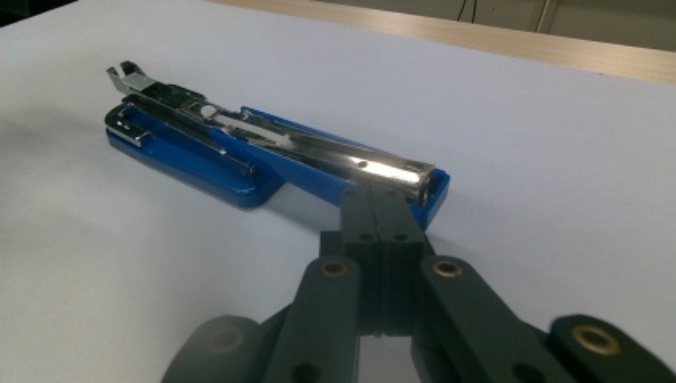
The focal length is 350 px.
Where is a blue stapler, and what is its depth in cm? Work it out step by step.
Pixel: (239, 152)
Edge pixels: (251, 206), (281, 118)
Span in pixels = sqrt((281 - 251)^2 + (206 - 118)^2) = 93 px
Real span ≈ 4.5 cm
Distance from the camera = focal length * real span / span in pixels = 350 * 4.5 / 93 = 16.9 cm
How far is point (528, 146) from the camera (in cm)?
19.0
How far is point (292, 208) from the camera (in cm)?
17.3
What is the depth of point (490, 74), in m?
0.243
